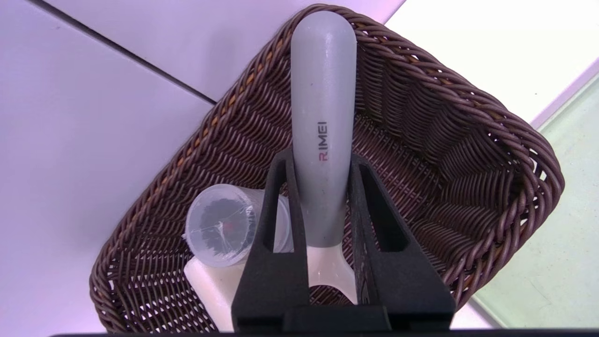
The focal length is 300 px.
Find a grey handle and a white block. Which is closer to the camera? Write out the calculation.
Grey handle: at (322, 117), depth ~ 11.0 cm
White block: at (211, 286), depth ~ 24.3 cm
Comparison: 11.0 < 24.3
Answer: grey handle
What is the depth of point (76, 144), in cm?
18.1
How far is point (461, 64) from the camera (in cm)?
27.4
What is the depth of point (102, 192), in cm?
22.0
